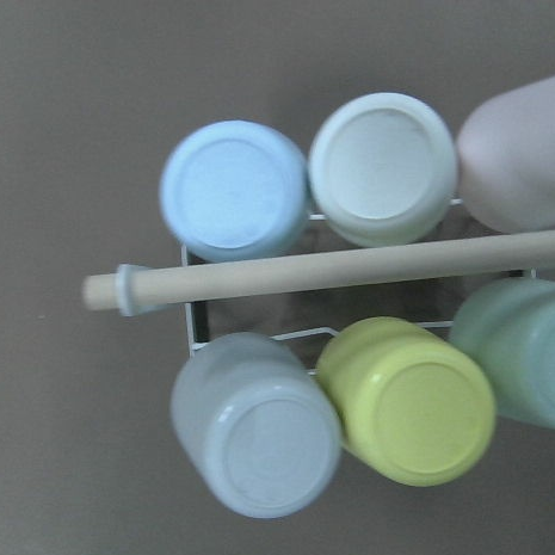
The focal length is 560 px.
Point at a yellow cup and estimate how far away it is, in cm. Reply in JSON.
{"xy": [395, 382], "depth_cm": 20.5}
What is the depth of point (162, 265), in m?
0.370
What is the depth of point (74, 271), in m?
0.368
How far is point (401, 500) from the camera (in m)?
0.372
